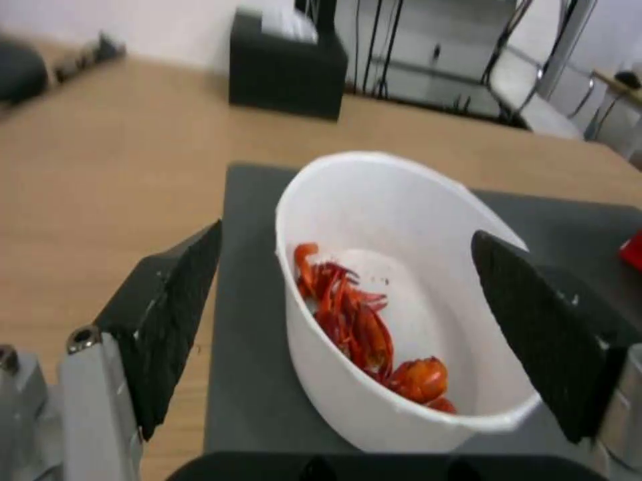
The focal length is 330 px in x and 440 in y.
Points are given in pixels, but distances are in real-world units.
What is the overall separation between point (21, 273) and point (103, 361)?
0.321 metres

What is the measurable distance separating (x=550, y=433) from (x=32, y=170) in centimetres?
59.1

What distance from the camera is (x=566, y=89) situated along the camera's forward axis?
2996mm

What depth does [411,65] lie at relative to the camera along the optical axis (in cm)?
295.1

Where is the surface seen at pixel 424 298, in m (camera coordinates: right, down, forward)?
(0.116, 0.048, 0.360)

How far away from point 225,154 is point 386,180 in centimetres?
25.1

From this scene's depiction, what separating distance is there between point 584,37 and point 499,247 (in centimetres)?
390.7

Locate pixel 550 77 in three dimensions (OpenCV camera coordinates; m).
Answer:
(2.172, -1.161, 3.039)

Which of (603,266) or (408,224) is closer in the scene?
(408,224)

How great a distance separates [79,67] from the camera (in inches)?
21.14

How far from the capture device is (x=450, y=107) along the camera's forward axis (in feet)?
10.306

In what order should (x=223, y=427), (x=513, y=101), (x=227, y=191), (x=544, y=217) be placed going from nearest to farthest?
(x=223, y=427), (x=227, y=191), (x=544, y=217), (x=513, y=101)

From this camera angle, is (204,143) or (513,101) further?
(513,101)

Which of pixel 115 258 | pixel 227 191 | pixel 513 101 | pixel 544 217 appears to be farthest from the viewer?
pixel 513 101

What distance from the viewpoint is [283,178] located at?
462 millimetres

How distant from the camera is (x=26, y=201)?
1.142 ft

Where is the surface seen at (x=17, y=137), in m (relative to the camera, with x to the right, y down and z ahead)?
(-0.385, -0.098, 0.409)

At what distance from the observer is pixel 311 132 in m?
0.573

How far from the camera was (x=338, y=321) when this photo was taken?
0.906 ft

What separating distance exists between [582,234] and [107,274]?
67.7 cm

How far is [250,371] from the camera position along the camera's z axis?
0.281 metres

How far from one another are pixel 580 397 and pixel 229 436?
0.756 ft

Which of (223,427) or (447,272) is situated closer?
(223,427)
